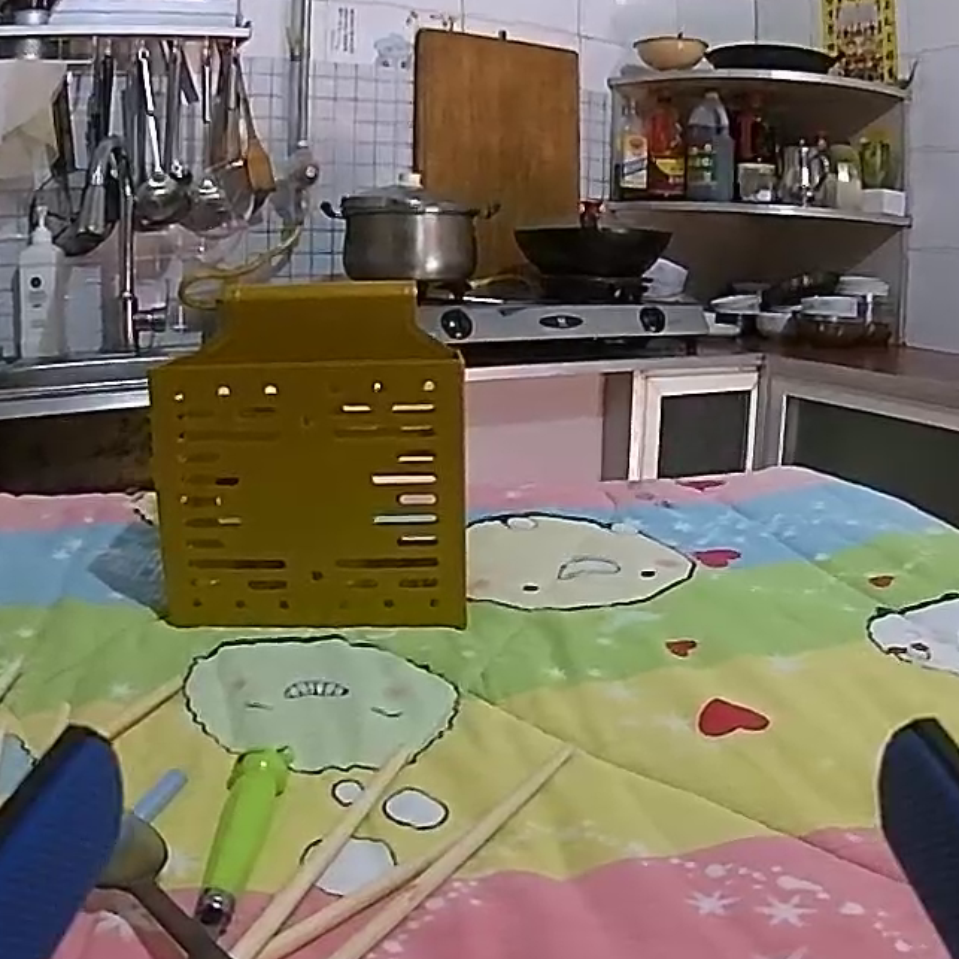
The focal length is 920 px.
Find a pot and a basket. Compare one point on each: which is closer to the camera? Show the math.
Pot: at (397, 234), depth: about 154.9 cm
Basket: at (313, 437), depth: about 42.3 cm
Comparison: 42.3 < 154.9
Closer to the camera: basket
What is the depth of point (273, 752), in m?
0.311
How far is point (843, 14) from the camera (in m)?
2.089
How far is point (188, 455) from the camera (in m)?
0.422
